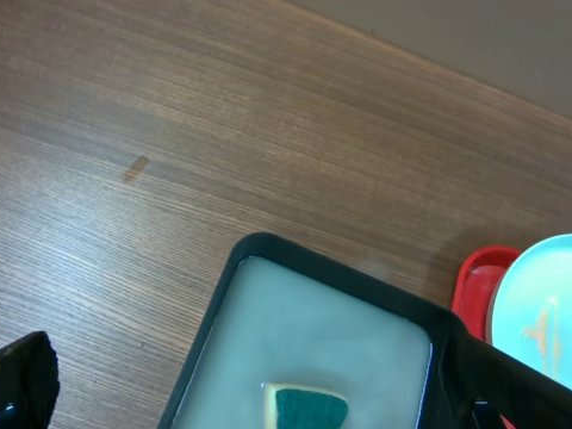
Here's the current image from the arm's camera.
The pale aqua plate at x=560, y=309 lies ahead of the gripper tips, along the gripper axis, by 0.192 m.
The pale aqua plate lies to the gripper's right.
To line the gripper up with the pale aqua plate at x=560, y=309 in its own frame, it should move 0.270 m to the right and 0.146 m down.
